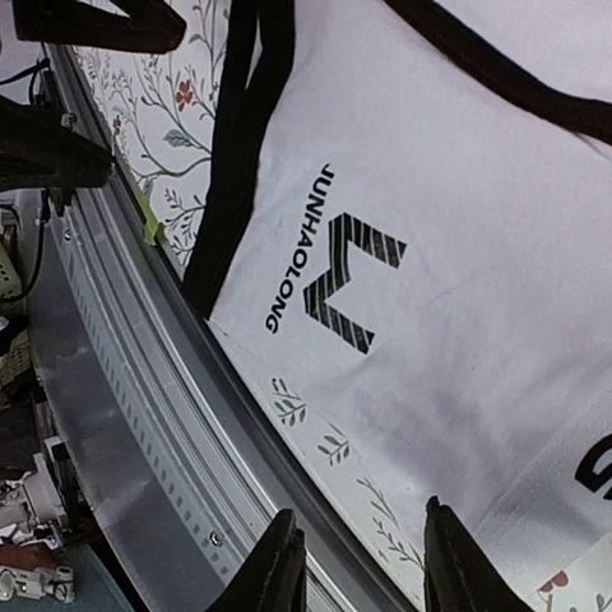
**Question:** How far left or right should I steer the arm to line up with the white fabric at <552, 247>?
A: right 44 mm
B: left 44 mm
**Answer:** A

**Question:** Can you tell how far the white fabric at <552, 247> is from the camera?
A: 55 mm
B: 94 mm
**Answer:** B

**Question:** I'd like to know the vertical offset, gripper frame, from my fingers' line to the white fabric at <552, 247>.
A: down 59 mm
B: up 59 mm
**Answer:** B

